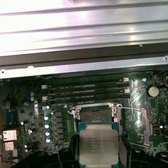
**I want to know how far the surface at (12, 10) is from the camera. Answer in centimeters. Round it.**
Around 29 cm.

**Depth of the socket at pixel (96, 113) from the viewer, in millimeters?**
It's about 260 mm away.

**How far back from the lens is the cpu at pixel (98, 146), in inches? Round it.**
Around 6 in.

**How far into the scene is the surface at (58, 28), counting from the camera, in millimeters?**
It's 294 mm away.

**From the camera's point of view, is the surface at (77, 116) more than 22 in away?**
no

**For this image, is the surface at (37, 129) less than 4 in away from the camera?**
no

